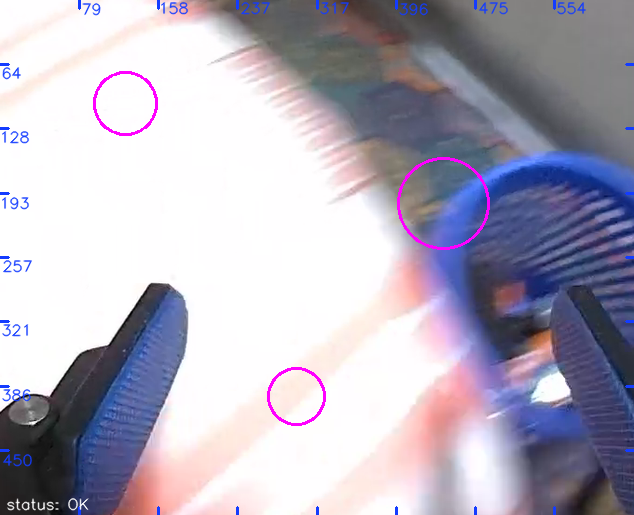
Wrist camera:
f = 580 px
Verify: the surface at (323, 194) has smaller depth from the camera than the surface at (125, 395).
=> no
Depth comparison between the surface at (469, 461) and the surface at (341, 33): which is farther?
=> surface at (341, 33)
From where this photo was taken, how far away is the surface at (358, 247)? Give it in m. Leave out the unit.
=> 0.21
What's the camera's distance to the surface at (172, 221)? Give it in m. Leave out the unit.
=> 0.21
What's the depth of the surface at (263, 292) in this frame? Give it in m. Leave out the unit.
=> 0.20
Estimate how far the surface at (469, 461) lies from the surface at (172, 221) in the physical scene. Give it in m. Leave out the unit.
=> 0.13
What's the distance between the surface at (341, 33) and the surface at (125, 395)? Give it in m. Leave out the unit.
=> 0.92
